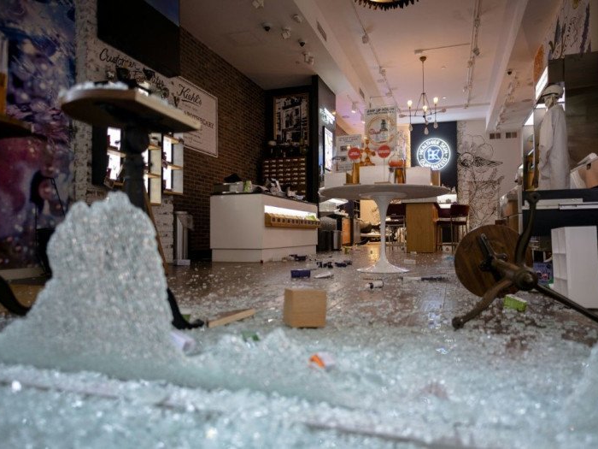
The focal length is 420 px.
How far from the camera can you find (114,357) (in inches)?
45.3

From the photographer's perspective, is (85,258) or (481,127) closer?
(85,258)

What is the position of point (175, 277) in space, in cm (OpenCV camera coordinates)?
(-108, 46, 369)

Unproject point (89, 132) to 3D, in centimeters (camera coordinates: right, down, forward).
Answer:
(-210, -93, 426)

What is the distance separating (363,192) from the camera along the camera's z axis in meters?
3.97

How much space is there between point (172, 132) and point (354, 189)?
250 cm

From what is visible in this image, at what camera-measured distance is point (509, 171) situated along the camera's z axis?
45.5 ft

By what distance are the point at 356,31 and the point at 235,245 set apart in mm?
5214

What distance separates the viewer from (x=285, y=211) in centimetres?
713

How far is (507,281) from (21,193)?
3.85 m

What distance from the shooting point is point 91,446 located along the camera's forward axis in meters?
0.83

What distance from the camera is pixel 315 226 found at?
8.08 metres

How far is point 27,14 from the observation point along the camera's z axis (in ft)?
12.3

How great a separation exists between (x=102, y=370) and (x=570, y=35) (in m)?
6.85

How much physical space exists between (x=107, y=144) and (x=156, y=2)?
5.72 feet

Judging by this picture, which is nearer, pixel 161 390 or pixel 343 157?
pixel 161 390

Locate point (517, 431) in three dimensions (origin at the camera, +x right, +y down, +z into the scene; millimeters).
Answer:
(410, 388, 785)

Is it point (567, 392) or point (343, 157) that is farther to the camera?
point (343, 157)

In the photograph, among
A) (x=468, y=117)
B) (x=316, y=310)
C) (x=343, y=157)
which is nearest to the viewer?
(x=316, y=310)

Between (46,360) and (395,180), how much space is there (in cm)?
313

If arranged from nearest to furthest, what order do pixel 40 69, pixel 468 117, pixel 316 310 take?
pixel 316 310, pixel 40 69, pixel 468 117

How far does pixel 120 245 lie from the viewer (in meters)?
1.22

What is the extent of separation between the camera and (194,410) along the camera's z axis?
2.98 ft
